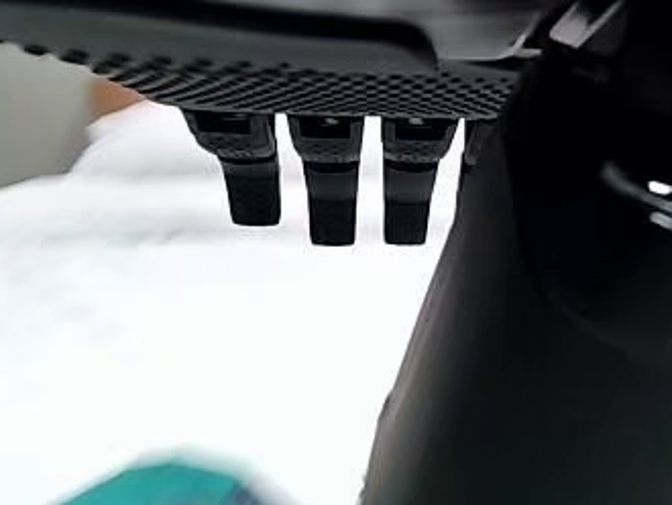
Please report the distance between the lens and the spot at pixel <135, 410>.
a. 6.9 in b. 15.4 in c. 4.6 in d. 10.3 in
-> b.
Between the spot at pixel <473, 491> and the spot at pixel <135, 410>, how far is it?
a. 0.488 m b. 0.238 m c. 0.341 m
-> c.
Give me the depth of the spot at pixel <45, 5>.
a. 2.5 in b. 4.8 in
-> a.
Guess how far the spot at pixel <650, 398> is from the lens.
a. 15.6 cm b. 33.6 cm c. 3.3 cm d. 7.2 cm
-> d.
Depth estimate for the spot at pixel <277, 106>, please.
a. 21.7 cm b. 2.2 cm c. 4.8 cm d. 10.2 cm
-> d.
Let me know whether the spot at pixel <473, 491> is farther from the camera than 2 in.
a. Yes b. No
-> a.
